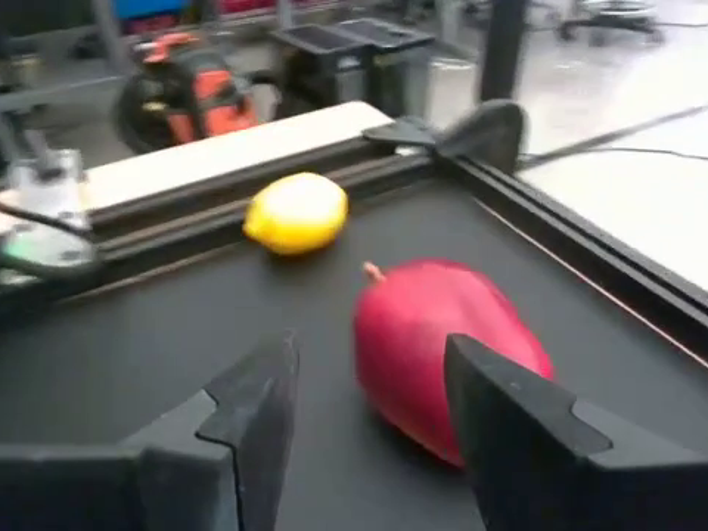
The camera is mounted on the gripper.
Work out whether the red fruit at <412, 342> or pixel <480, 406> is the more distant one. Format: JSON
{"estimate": "red fruit at <412, 342>"}
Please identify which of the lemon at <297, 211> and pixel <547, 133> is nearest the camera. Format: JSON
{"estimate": "lemon at <297, 211>"}
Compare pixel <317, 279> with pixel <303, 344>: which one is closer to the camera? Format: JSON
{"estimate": "pixel <303, 344>"}
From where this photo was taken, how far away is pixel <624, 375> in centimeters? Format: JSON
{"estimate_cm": 24.5}
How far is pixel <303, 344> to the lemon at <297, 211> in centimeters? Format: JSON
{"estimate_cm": 8.9}
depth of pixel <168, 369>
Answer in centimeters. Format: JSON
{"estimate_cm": 25.6}
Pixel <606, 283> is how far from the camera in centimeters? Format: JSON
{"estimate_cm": 29.0}
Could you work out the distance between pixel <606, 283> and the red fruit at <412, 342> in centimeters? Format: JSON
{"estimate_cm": 16.4}
